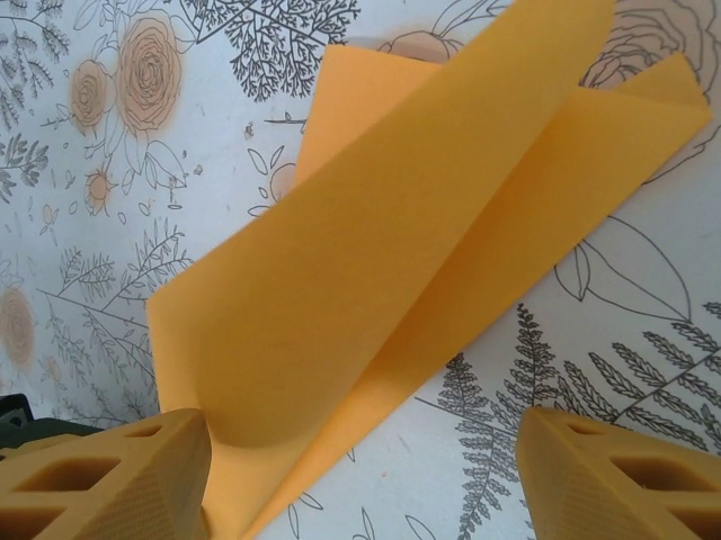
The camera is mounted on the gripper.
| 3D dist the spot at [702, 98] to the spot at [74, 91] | 215 mm |
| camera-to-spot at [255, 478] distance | 113 mm |
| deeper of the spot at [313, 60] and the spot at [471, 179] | the spot at [313, 60] |
